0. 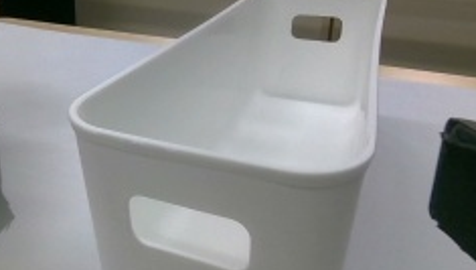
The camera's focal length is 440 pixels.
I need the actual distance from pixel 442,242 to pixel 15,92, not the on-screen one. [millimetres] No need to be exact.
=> 359 millimetres
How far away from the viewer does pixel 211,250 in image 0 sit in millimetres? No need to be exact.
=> 228 millimetres
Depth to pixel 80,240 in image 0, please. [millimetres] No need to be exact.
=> 228 millimetres
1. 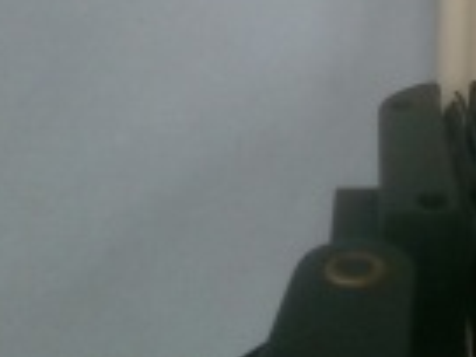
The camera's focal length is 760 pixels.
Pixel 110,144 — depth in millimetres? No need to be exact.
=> 133 millimetres
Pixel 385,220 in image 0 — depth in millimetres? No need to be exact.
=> 262 millimetres
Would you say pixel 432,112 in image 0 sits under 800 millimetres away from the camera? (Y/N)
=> Y
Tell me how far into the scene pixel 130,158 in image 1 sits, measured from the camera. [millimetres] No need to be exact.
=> 132 millimetres
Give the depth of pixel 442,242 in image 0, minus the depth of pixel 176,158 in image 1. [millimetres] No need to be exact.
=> 117 millimetres
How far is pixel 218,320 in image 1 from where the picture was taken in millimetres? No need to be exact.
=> 125 millimetres
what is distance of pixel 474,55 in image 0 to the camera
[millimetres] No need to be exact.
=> 1469 millimetres
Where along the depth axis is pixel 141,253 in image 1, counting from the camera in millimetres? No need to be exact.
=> 129 millimetres
